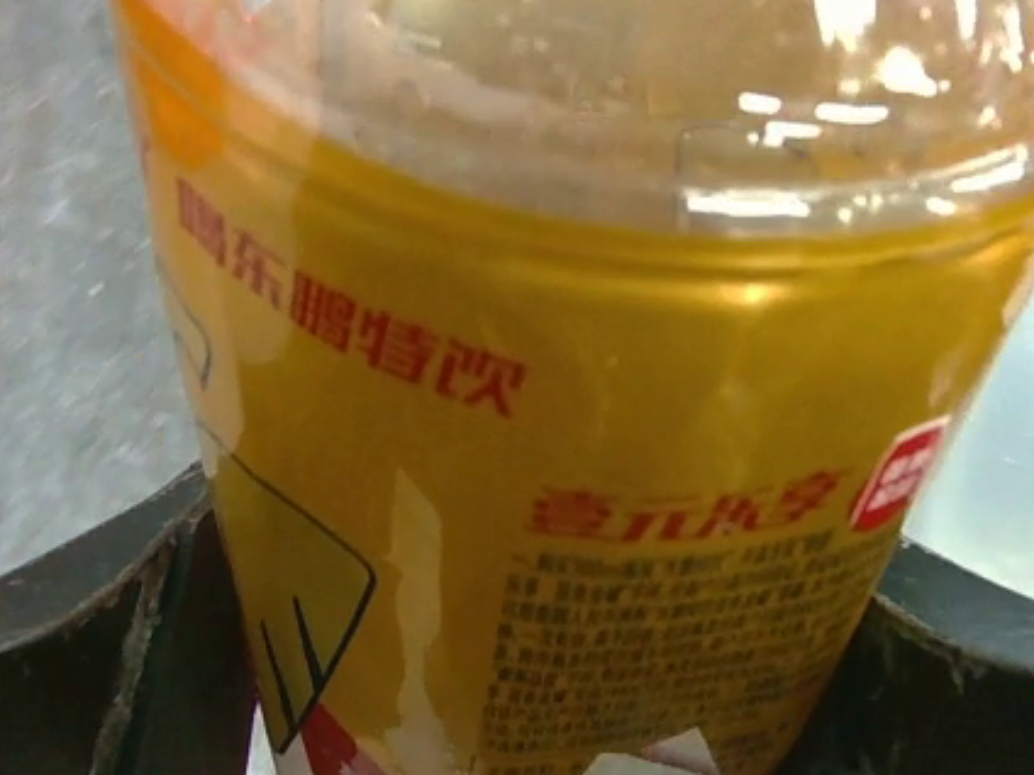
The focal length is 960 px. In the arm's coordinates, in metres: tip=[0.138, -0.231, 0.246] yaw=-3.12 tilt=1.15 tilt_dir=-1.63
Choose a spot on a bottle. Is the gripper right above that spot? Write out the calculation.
Bottle: at (618, 337)
Spot straight below the gripper: (496, 443)
Gap right in the picture ≈ -0.008 m (measured in the arm's xy plane; from this camera angle, the point appears right of the landing spot)
Gap up in the picture ≈ -0.008 m (measured in the arm's xy plane; from this camera angle, the point appears above the landing spot)
Picture right, in the arm's axes = (cos(yaw), sin(yaw)) = (cos(-3.12), sin(-3.12)) = (-1.000, -0.022)
Picture up, in the arm's axes = (-sin(yaw), cos(yaw)) = (0.022, -1.000)
Move = gap right × picture right + gap up × picture up = -0.008 × (-1.000, -0.022) + (-0.008) × (0.022, -1.000) = (0.008, 0.008) m
Goal = tip + move = (0.138, -0.231) + (0.008, 0.008) = (0.146, -0.223) m
Length of the move = √(0.008² + 0.008²) = 0.011 m
Lined up (within 0.02 m)? 0.011 < 0.02, so yes
